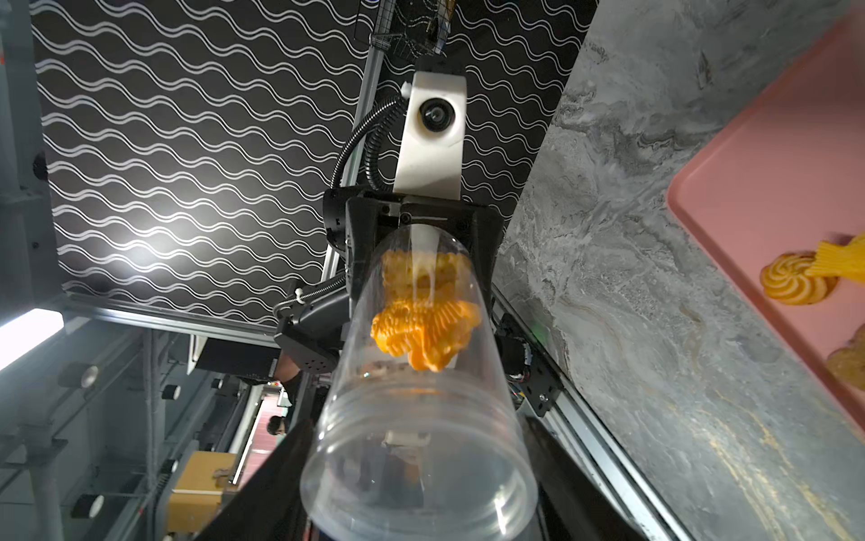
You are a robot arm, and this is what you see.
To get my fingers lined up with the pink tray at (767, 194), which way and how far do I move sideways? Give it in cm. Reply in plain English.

The lateral shift required before the jaws line up with the pink tray at (767, 194) is 33 cm right.

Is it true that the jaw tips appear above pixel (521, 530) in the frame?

Yes.

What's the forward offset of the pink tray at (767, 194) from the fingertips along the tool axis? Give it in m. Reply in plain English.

Looking down the gripper's axis, the fingertips are behind the pink tray at (767, 194) by 0.22 m.

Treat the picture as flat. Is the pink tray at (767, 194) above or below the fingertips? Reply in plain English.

The pink tray at (767, 194) appears above the fingertips in the picture.

